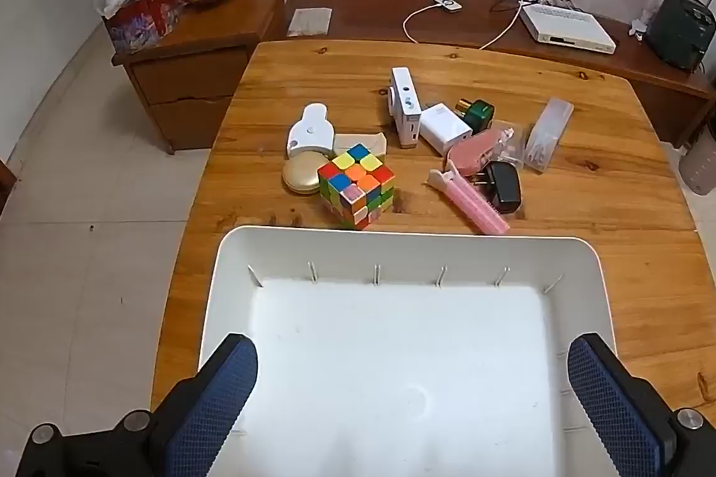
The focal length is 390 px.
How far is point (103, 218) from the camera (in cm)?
108.3
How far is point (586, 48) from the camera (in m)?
1.134
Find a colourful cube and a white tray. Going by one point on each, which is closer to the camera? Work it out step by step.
Colourful cube: at (357, 184), depth ≈ 35.9 cm
White tray: at (413, 417), depth ≈ 30.7 cm
Compare the depths: 30.7 < 35.9
Closer to the camera: white tray
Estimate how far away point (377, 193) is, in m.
0.370
